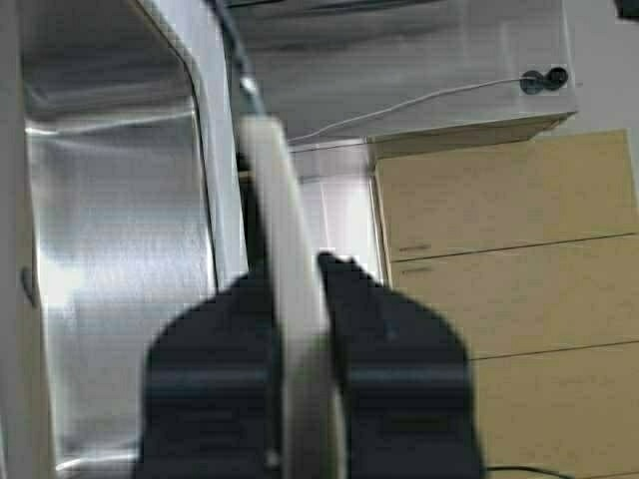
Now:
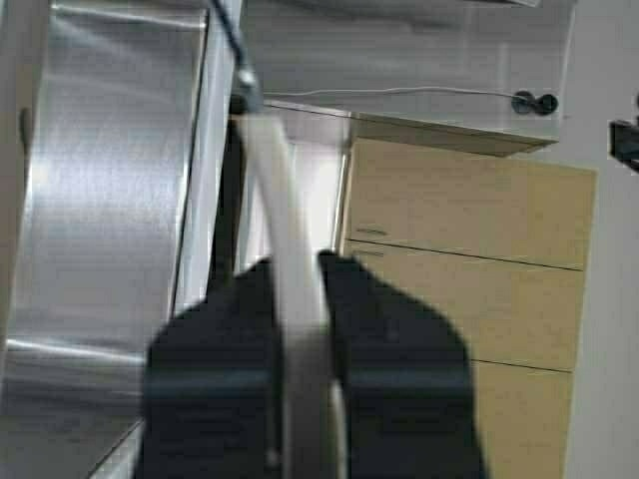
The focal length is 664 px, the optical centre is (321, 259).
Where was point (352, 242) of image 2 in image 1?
[399, 264]
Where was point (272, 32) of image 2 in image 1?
[270, 81]
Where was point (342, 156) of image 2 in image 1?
[368, 180]
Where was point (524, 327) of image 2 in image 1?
[592, 305]
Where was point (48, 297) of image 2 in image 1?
[109, 399]
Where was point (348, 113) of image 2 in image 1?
[364, 139]
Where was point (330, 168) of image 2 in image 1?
[359, 194]
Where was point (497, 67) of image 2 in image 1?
[497, 56]
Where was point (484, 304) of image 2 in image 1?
[545, 291]
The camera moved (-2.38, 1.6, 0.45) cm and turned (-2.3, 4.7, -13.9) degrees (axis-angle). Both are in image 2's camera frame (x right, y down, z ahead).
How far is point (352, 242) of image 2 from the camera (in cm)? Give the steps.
Same point in image 1: (399, 264)
Lens distortion: small
Without the rotation = (399, 264) rotated by (2.3, -4.7, 13.9) degrees = (344, 250)
Shift in x = 344 - 352 = -8 px, too small to triangulate
Depth ≈ 189.1 cm
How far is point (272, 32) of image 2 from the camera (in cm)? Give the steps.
Same point in image 1: (270, 81)
Lens distortion: small
Without the rotation = (270, 81) rotated by (2.3, -4.7, 13.9) degrees = (263, 37)
Shift in x = 263 - 272 = -9 px, too small to triangulate
Depth ≈ 185.1 cm
